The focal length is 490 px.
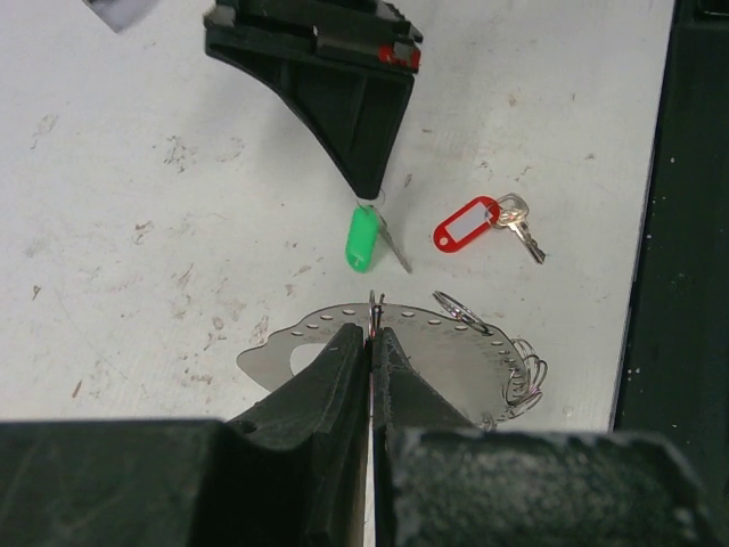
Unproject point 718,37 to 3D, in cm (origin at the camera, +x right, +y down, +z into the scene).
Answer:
(25.1, -16.8, 33.6)

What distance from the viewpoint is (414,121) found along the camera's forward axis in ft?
1.208

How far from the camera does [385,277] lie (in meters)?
0.332

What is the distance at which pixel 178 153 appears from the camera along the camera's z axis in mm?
407

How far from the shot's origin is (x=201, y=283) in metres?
0.361

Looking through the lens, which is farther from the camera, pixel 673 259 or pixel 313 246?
pixel 313 246

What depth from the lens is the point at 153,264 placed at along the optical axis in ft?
1.232

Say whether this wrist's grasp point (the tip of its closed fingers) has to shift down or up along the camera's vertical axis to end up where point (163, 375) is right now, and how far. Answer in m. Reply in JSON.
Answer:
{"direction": "down", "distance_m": 0.051}

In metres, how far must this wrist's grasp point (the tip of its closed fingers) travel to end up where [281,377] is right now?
0.190

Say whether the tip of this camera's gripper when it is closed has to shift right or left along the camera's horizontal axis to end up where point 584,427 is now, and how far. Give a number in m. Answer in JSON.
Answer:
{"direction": "right", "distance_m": 0.125}

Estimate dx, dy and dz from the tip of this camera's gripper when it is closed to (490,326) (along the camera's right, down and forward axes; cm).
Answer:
(7.7, 1.4, 15.3)

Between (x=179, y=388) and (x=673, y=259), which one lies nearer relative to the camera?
(x=673, y=259)

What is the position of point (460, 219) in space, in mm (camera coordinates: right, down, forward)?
(65, -37, 331)

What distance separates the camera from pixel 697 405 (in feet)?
0.869

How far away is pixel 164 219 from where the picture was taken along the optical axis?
0.387m

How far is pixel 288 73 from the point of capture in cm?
23.8

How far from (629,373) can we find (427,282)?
0.435ft

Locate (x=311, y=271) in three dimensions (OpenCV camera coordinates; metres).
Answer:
(-0.036, -0.001, 0.345)

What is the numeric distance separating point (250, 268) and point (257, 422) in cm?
28.8

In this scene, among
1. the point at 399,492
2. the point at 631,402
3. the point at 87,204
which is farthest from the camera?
the point at 87,204

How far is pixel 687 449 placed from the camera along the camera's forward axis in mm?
259

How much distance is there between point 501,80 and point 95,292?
1.128ft

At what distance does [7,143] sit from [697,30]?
0.573 m

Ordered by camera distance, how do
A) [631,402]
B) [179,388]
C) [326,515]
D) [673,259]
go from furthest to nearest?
[179,388], [673,259], [631,402], [326,515]

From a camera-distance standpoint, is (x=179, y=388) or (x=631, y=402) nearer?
(x=631, y=402)

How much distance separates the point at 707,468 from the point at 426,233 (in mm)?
212

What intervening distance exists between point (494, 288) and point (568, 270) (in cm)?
4.8
